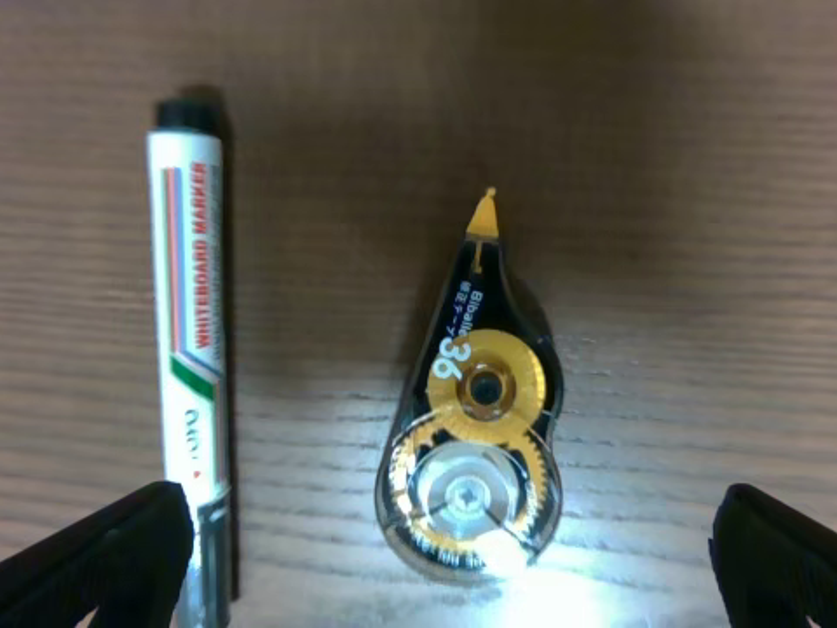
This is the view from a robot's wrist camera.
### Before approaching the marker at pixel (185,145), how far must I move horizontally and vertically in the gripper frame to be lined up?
left: 0.061 m and up: 0.050 m

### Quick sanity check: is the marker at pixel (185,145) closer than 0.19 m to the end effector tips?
yes

